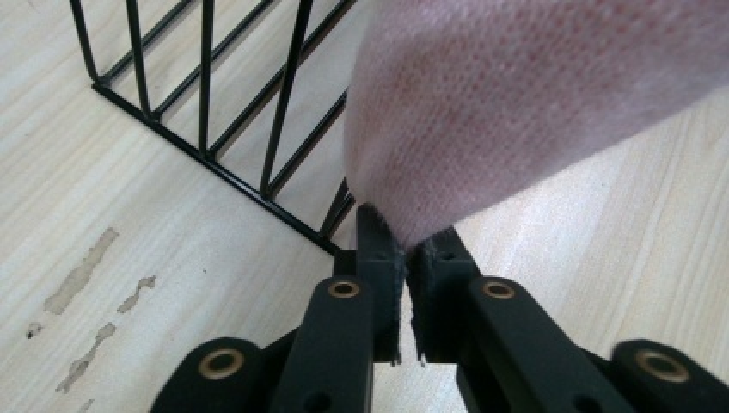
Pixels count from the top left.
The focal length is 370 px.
### Work out how far pixel (104,69) is from the camera's viewpoint. I need it in inches.
about 7.0 in

### how far pixel (104,69) from pixel (592,382)
I need it in inches.
about 8.6 in

### What depth would a depth sensor at the camera report for pixel (42,76)? I need it in inches.
about 6.8 in

### depth check: pixel (391,319) beyond pixel (179,205)? True or false?
false

### What's the range from the camera to pixel (157,250)? I need it in inches.
about 6.2 in

